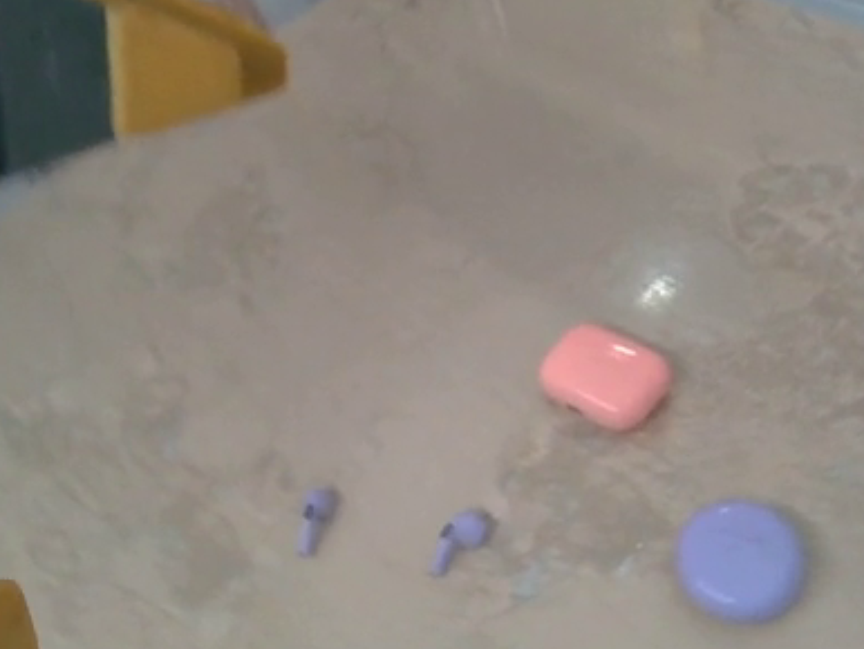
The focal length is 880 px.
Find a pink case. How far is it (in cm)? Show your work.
Location: (598, 372)
Edge pixels: (552, 349), (660, 403)
Span in the image = √((660 - 552)² + (403 - 349)²) = 121 px
Actual span ≈ 5.9 cm
Distance = focal length · actual span / span in the image = 880 · 5.9 / 121 = 42.9 cm
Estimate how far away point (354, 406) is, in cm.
47.3
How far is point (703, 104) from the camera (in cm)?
55.6
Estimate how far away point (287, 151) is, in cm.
64.6
